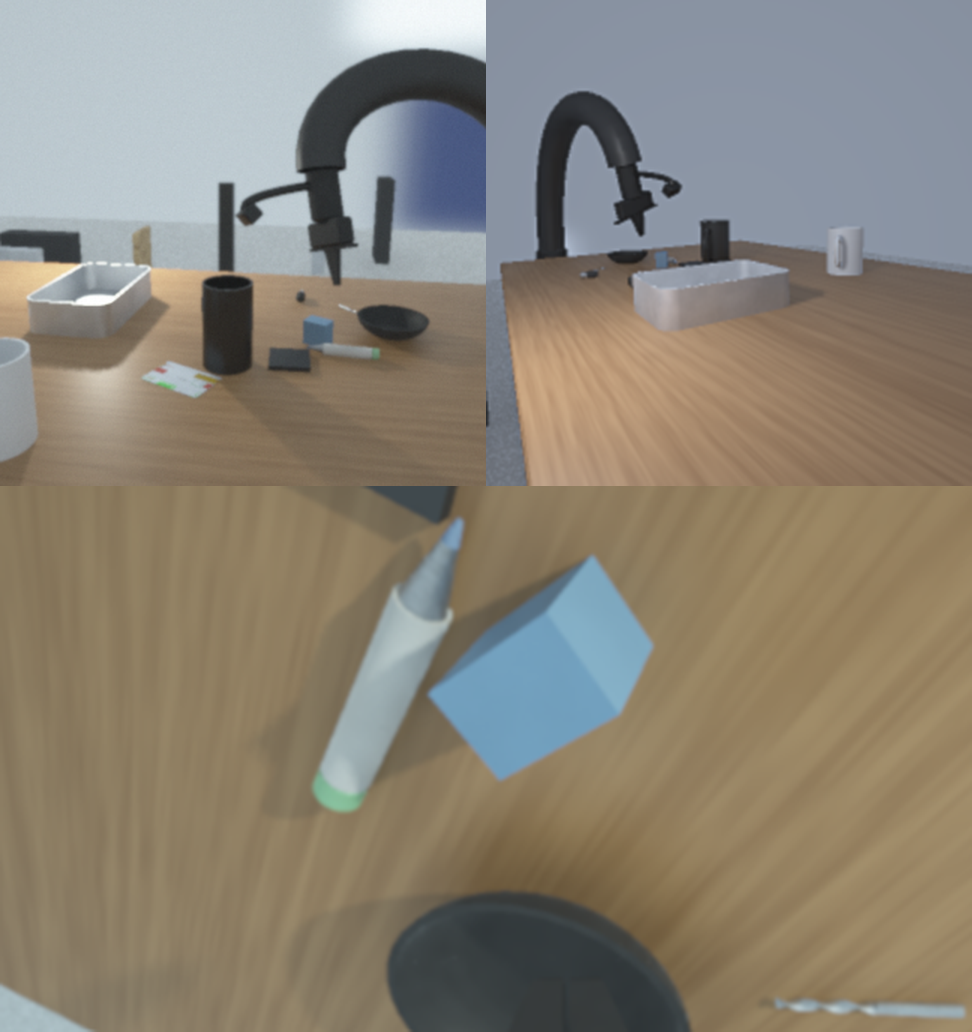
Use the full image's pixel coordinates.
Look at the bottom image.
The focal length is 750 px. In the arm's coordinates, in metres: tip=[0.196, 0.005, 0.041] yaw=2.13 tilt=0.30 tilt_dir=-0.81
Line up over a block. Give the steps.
Block: pixel (544, 671)
Spot straight below the gripper: (645, 783)
Offset right in the image ≈ -0.017 m
Offset up in the image ≈ 0.047 m
Image right, in the arm's axes = (cos(yaw), sin(yaw)) = (cos(2.13), sin(2.13)) = (-0.531, 0.848)
Image up, in the arm's axes = (-sin(yaw), cos(yaw)) = (-0.848, -0.531)
Move = offset right × image right + offset up × image up = -0.017 × (-0.531, 0.848) + 0.047 × (-0.848, -0.531) = (-0.031, -0.039) m
Goal = tip + move = (0.196, 0.005) + (-0.031, -0.039) = (0.165, -0.034) m
Distance to move = √((-0.031)² + (-0.039)²) = 0.050 m
Lined up already (within 0.02 m)? 0.050 ≥ 0.02, so no
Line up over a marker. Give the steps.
Marker: pixel (388, 675)
Spot straight below the gripper: (645, 783)
Offset right in the image ≈ -0.065 m
Offset up in the image ≈ 0.030 m
Image right, in the arm's axes = (cos(yaw), sin(yaw)) = (cos(2.13), sin(2.13)) = (-0.531, 0.848)
Image up, in the arm's axes = (-sin(yaw), cos(yaw)) = (-0.848, -0.531)
Move = offset right × image right + offset up × image up = -0.065 × (-0.531, 0.848) + 0.030 × (-0.848, -0.531) = (0.009, -0.071) m
Goal = tip + move = (0.196, 0.005) + (0.009, -0.071) = (0.205, -0.066) m
Distance to move = √(0.009² + (-0.071)²) = 0.072 m
Lined up already (within 0.02 m)? 0.072 ≥ 0.02, so no
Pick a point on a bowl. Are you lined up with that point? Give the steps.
Bowl: pixel (495, 964)
Spot straight below the gripper: (645, 783)
Offset right in the image ≈ -0.048 m
Offset up in the image ≈ -0.086 m
Image right, in the arm's axes = (cos(yaw), sin(yaw)) = (cos(2.13), sin(2.13)) = (-0.531, 0.848)
Image up, in the arm's axes = (-sin(yaw), cos(yaw)) = (-0.848, -0.531)
Move = offset right × image right + offset up × image up = -0.048 × (-0.531, 0.848) + (-0.086) × (-0.848, -0.531) = (0.098, 0.005) m
Goal = tip + move = (0.196, 0.005) + (0.098, 0.005) = (0.294, 0.010) m
Distance to move = √(0.098² + 0.005²) = 0.098 m
Lined up (within 0.02 m)? 0.098 ≥ 0.02, so no
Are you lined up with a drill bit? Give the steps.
Drill bit: pixel (878, 1007)
Spot straight below the gripper: (645, 783)
Offset right in the image ≈ 0.079 m
Offset up in the image ≈ -0.066 m
Image right, in the arm's axes = (cos(yaw), sin(yaw)) = (cos(2.13), sin(2.13)) = (-0.531, 0.848)
Image up, in the arm's axes = (-sin(yaw), cos(yaw)) = (-0.848, -0.531)
Move = offset right × image right + offset up × image up = 0.079 × (-0.531, 0.848) + (-0.066) × (-0.848, -0.531) = (0.014, 0.102) m
Goal = tip + move = (0.196, 0.005) + (0.014, 0.102) = (0.210, 0.107) m
Distance to move = √(0.014² + 0.102²) = 0.103 m
Lined up (within 0.02 m)? 0.103 ≥ 0.02, so no
